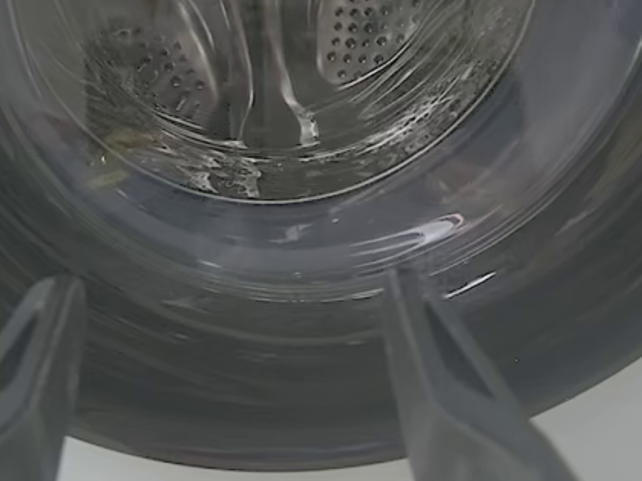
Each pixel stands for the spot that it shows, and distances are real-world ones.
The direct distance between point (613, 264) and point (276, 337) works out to 0.173 m.
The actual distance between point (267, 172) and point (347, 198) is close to 0.047 m.
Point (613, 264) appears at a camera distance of 0.383 m.
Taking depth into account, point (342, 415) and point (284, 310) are 0.065 m apart.
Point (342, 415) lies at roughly 0.400 m from the camera.
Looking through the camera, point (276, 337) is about 0.389 m away.
